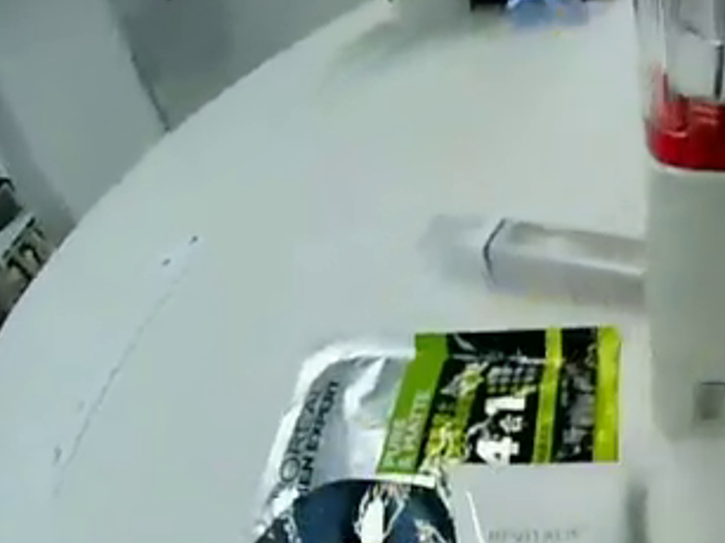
the spot at (560, 142) z-depth (m)	0.338
depth of the spot at (405, 31) (m)	0.837
sensor-to-spot at (315, 475) distance (m)	0.210
nearest to cam (the spot at (284, 239)|the spot at (513, 452))	spot at (513, 452)
the spot at (412, 1) depth from viewpoint (m)	0.779
lens-to-spot at (319, 466) distance (m)	0.212
